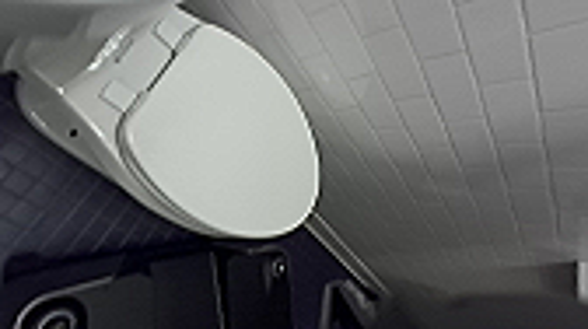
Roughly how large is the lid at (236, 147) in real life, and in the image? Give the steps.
True size ≈ 40.2 cm
Edges: (158, 82), (309, 207)
Size in the image = √((309 - 158)² + (207 - 82)²) = 196 px
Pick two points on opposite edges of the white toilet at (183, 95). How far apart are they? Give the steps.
True size ≈ 31.5 cm
Edges: (122, 184), (226, 35)
Size in the image = √((226 - 122)² + (184 - 35)²) = 182 px
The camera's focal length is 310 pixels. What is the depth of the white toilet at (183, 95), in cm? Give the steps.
Distance from the camera = focal length × true size / size in the image = 310 × 31.5 / 182 = 53.7 cm
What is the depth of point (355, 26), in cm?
55.6
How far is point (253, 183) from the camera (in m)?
0.610
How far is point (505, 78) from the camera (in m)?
0.510
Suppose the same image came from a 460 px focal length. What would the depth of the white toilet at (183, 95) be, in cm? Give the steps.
Distance from the camera = focal length × true size / size in the image = 460 × 31.5 / 182 = 79.6 cm
